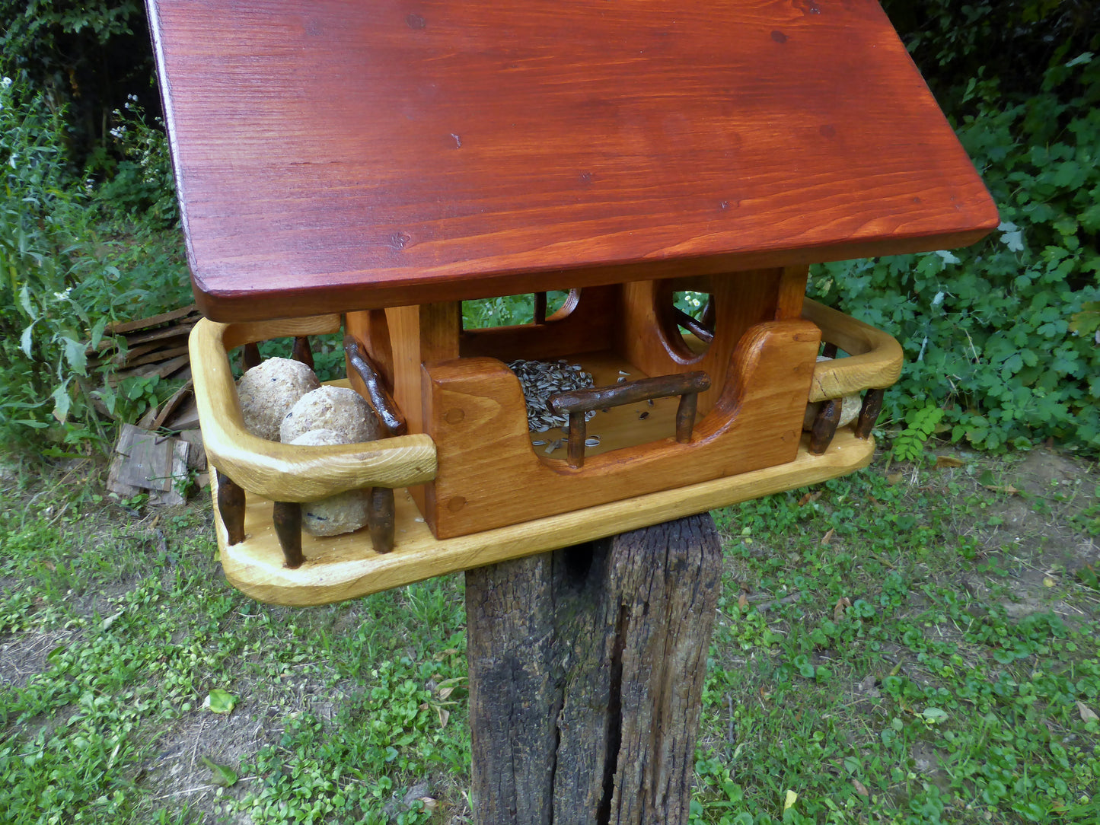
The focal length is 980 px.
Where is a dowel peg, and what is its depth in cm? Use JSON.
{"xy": [288, 531], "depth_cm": 63.2}
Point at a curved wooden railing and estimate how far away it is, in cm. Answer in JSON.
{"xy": [287, 459], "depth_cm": 60.8}
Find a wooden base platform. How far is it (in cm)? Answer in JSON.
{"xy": [498, 545], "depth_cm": 68.5}
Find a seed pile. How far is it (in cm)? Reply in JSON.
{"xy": [546, 387], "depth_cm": 92.5}
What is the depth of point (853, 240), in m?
0.666
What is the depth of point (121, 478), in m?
1.755
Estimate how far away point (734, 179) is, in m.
0.647
